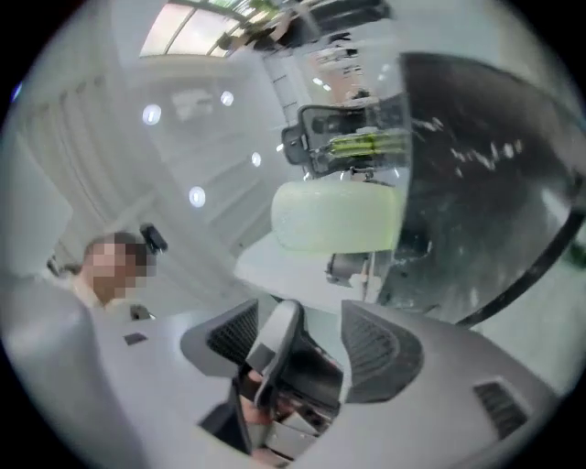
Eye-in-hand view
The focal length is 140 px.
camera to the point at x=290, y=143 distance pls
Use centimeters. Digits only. 85.2
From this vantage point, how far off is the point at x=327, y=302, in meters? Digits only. 1.161
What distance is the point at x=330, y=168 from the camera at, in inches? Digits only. 35.8
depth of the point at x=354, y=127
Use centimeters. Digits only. 72.1
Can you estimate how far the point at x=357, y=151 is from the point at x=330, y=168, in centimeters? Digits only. 63.6
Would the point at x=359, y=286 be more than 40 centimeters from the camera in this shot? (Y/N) Y
